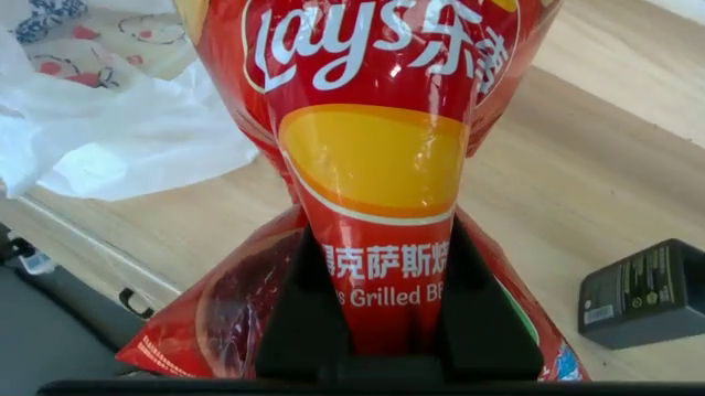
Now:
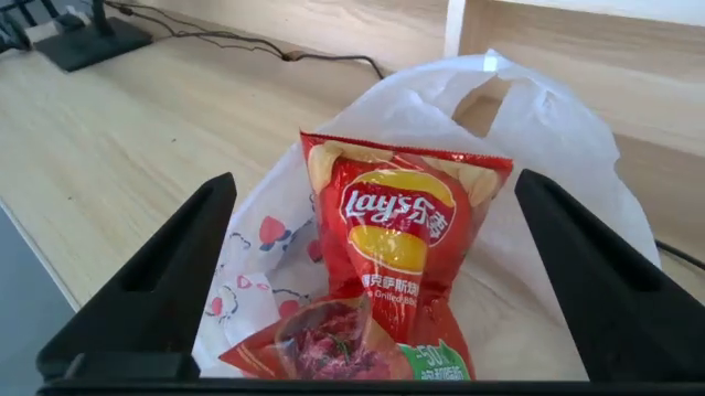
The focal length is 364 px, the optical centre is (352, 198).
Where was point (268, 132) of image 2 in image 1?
out of view
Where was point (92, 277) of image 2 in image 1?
out of view
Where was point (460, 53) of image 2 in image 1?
out of view
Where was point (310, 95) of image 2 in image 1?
out of view
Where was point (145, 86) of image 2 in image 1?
out of view
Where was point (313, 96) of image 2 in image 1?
out of view
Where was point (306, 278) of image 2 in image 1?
[72, 51]
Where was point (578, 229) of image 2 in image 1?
on the gripper
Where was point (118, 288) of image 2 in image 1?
on the gripper
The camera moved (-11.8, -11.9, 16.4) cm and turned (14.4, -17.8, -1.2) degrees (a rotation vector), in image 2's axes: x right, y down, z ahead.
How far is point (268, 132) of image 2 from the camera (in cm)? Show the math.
Same point in image 1: out of view, so can't triangulate
Depth ≈ 48.8 cm
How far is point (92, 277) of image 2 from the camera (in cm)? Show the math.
Same point in image 1: out of view, so can't triangulate
Depth ≈ 33.8 cm
